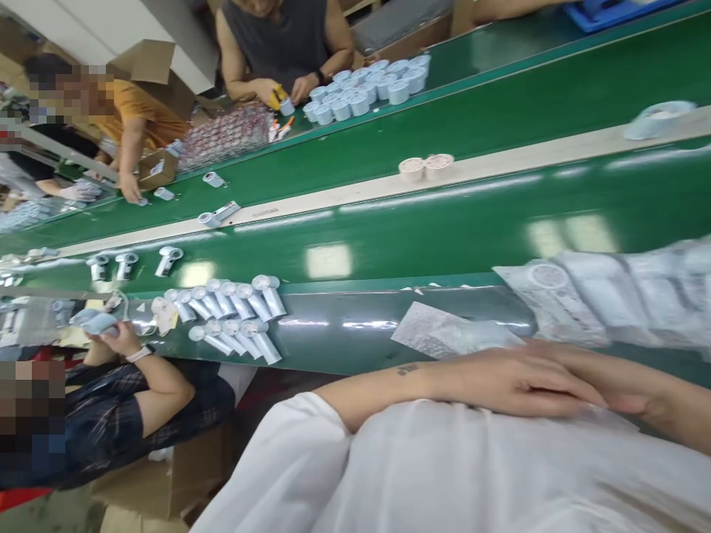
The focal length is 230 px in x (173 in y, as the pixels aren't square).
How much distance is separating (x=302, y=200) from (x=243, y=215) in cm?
22.9

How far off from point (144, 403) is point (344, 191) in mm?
973

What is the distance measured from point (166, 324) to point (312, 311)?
56.6 cm

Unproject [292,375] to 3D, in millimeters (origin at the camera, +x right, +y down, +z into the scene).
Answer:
(-388, 879, 1368)

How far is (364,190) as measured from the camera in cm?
71.2

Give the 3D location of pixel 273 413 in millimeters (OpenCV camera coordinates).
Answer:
(-96, 231, 258)

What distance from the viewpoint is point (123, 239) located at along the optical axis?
86.8 centimetres

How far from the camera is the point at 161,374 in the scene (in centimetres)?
57.0

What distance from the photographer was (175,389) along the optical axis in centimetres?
57.5

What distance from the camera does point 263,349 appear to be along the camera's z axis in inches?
22.23

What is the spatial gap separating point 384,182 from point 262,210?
0.400 metres

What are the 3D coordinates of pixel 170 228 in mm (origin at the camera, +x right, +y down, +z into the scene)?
(-738, -205, 788)

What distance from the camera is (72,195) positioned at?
973 mm

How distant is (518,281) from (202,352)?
943 millimetres

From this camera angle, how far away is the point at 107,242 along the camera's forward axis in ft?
2.897

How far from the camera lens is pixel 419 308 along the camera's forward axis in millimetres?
574

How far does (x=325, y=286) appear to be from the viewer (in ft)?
2.114
